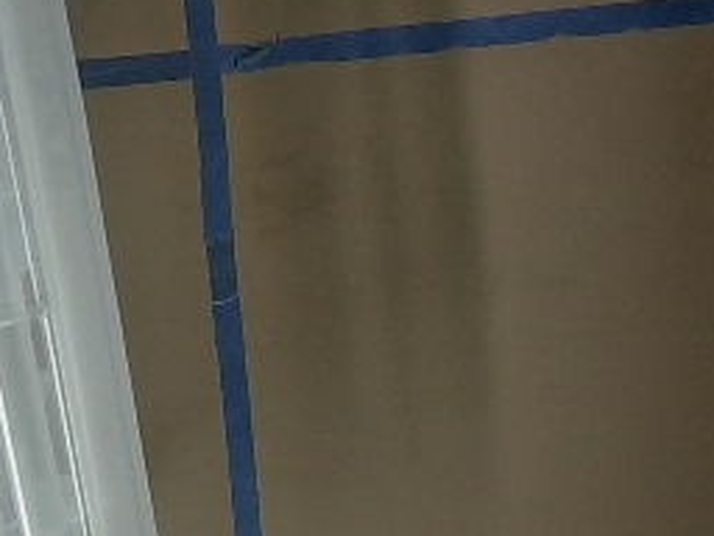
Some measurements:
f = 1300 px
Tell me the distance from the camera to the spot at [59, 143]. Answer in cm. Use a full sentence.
Looking through the camera, the spot at [59, 143] is about 29.8 centimetres away.
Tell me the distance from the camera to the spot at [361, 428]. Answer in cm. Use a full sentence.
Looking through the camera, the spot at [361, 428] is about 47.9 centimetres away.
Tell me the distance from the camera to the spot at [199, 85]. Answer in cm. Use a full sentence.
Looking through the camera, the spot at [199, 85] is about 44.6 centimetres away.
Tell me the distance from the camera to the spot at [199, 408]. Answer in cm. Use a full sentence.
Looking through the camera, the spot at [199, 408] is about 46.9 centimetres away.
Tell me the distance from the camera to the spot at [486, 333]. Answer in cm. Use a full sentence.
Looking through the camera, the spot at [486, 333] is about 47.8 centimetres away.
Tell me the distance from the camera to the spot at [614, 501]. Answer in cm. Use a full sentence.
Looking through the camera, the spot at [614, 501] is about 49.7 centimetres away.
